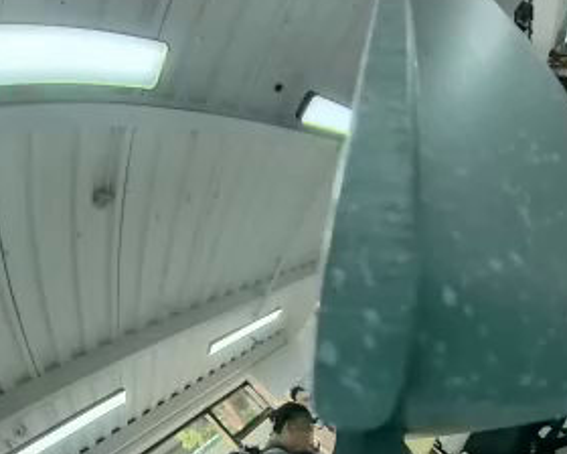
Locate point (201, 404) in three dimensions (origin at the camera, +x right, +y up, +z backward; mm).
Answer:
(-1309, -2511, -4010)

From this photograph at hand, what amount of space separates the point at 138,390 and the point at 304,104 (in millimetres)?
3361

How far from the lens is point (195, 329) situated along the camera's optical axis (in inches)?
117.35

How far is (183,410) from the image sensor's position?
381.9 cm

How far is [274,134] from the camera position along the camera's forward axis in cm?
218.6

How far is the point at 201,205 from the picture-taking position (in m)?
2.445

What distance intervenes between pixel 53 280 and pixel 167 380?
2.336 m

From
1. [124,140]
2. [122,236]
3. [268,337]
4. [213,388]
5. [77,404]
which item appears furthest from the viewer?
[268,337]

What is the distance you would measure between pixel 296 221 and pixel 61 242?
93.31 inches

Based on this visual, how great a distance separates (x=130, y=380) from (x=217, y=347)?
3.383 ft

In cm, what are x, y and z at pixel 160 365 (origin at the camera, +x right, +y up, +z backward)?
(-146.5, -149.9, -323.4)

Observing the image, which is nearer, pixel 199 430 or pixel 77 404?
pixel 77 404

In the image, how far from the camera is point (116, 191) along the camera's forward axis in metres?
1.859

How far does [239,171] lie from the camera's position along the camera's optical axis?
2527mm

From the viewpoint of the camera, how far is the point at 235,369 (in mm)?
4539

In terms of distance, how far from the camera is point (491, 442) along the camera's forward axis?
1046 millimetres

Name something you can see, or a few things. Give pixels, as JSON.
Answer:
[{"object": "pan", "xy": [478, 217]}]

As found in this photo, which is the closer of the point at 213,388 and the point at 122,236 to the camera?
the point at 122,236
